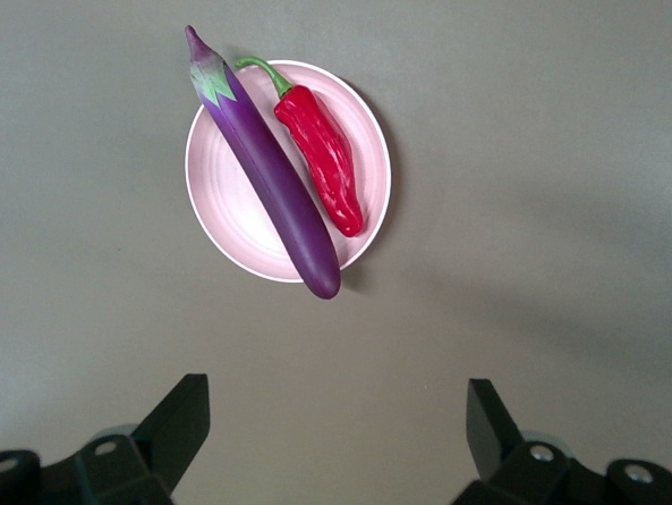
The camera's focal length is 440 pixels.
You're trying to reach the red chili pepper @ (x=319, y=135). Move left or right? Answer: left
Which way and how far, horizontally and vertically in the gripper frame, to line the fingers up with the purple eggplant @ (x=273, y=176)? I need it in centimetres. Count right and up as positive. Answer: (-6.7, 9.5)
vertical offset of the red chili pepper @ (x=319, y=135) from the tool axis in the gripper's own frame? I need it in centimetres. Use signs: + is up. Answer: 12.8
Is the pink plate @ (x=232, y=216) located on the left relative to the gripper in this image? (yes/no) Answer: yes
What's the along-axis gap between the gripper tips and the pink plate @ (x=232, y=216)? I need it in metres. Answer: 0.276
